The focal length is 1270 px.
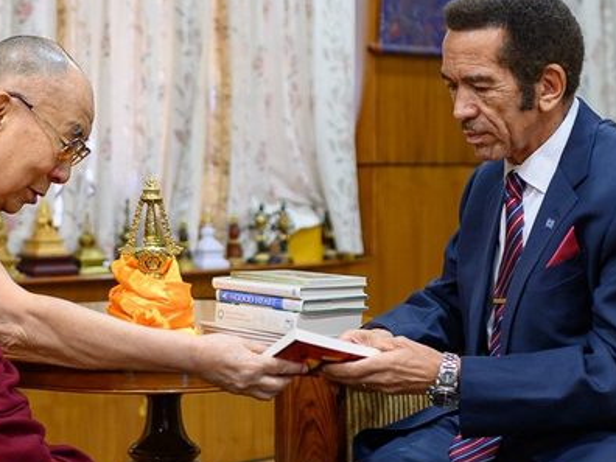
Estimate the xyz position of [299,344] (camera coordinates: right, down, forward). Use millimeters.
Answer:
(-13, 167, 1881)

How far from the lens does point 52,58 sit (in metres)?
2.04

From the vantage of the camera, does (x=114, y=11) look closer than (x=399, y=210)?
Yes

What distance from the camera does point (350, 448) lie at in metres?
2.29

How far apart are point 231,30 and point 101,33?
21.3 inches

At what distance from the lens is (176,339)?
1.95 m

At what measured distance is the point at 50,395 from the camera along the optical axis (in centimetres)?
411

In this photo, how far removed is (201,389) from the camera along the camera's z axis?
87.7 inches

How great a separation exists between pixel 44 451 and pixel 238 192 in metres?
2.78

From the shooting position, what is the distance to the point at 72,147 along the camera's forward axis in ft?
6.80

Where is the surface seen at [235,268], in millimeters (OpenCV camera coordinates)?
(-263, 136, 4628)

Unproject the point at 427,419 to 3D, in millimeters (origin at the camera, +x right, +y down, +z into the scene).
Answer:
(207, 329, 2240)

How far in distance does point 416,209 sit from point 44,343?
3.50 metres

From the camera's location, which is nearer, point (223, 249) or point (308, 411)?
point (308, 411)

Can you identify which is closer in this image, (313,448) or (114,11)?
(313,448)

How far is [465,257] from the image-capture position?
2.27 meters

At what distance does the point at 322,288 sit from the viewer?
7.69 feet

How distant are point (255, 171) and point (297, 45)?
0.52 meters

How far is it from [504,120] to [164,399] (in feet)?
3.26

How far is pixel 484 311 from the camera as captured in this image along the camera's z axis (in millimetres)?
2182

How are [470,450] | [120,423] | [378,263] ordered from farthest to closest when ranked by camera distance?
[378,263] > [120,423] > [470,450]

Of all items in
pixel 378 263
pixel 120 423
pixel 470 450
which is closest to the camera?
pixel 470 450

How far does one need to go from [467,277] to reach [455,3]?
473 mm
